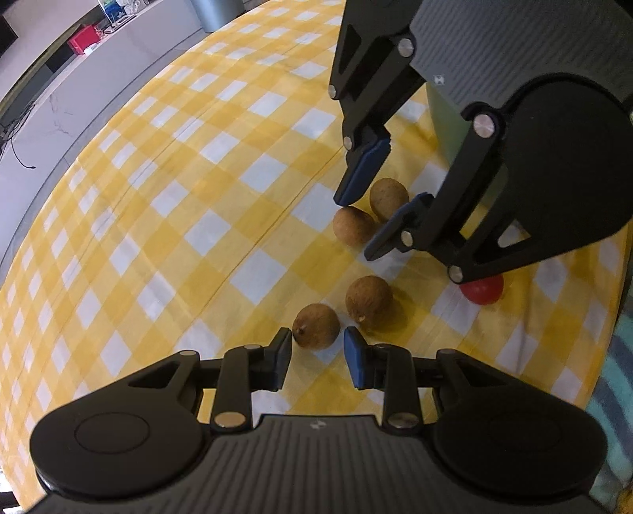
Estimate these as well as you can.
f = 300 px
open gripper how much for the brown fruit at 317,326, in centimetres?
2.5 centimetres
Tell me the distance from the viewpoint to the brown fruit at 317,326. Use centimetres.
About 15.3 centimetres from the camera.
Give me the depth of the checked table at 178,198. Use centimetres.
The camera is 22.0 centimetres from the checked table at 178,198.
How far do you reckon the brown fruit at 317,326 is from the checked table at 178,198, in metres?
About 0.158 metres apart.
